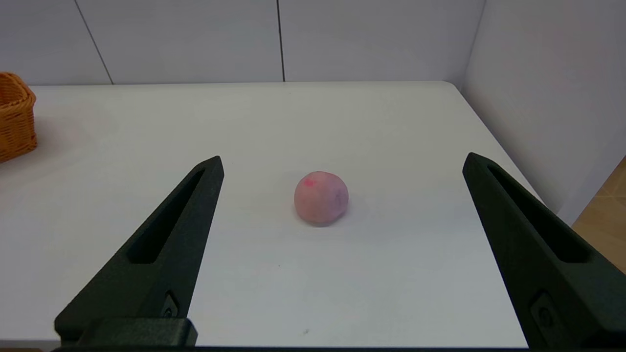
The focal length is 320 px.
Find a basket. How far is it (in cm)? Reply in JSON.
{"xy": [14, 117], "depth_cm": 43.5}
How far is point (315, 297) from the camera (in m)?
0.278
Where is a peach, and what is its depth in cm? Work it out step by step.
Location: (321, 198)
Edges: (294, 198), (348, 198)
Apparent size = 348 - 294 = 54 px
Real size: about 5.8 cm
Distance from the camera = focal length * real size / apparent size = 320 * 5.8 / 54 = 34.4 cm
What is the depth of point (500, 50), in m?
0.527
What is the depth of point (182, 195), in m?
0.097
